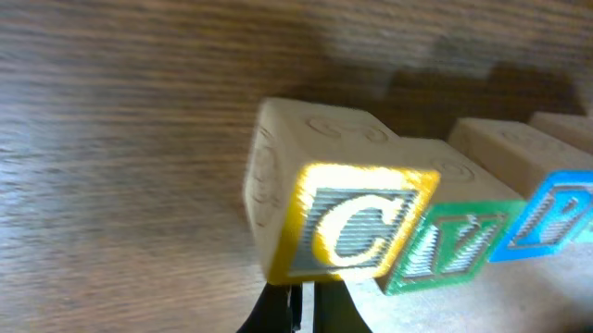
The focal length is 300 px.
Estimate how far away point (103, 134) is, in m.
0.065
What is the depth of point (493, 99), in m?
0.091
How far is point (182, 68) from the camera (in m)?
0.063
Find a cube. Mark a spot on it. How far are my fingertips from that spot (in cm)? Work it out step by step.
Where the fingertips would meet: at (294, 273), depth ≈ 9.5 cm
Cube: at (336, 200), depth ≈ 5.4 cm
Forward = object depth − fingertip depth = 5.4 − 9.5 = -4.1 cm
Right of the fingertips ≈ 0.8 cm
Down from the fingertips ≈ -2.8 cm
Total distance = √(forward² + right² + down²) = √((-4.1)² + 0.8² + (-2.8)²) = 5.0 cm
